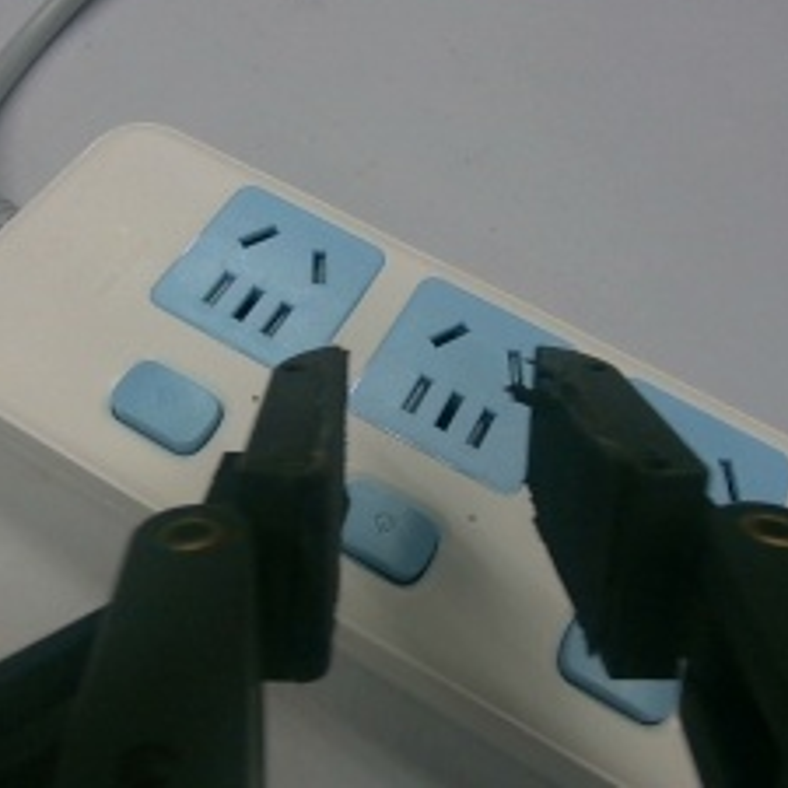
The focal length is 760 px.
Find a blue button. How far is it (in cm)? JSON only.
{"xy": [386, 534], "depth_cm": 12.3}
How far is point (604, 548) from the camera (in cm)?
7.6
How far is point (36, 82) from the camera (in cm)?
20.7
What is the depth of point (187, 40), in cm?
22.1
